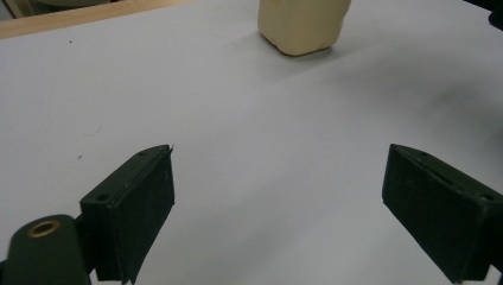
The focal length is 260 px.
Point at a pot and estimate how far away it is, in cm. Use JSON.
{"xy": [305, 24], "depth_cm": 26.4}
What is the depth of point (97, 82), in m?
0.251
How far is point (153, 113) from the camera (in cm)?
22.9
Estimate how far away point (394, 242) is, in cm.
16.7
